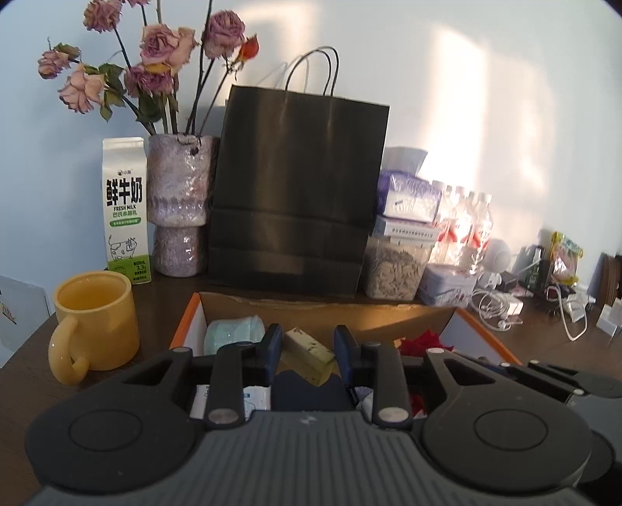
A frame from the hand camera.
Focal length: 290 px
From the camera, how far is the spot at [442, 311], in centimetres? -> 34.3cm.
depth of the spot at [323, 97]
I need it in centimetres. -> 39.8cm.
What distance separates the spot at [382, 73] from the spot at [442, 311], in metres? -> 0.450m.
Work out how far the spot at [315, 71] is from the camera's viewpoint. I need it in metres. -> 0.463m.
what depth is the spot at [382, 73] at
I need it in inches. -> 18.6in.
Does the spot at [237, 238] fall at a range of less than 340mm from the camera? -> Nope.
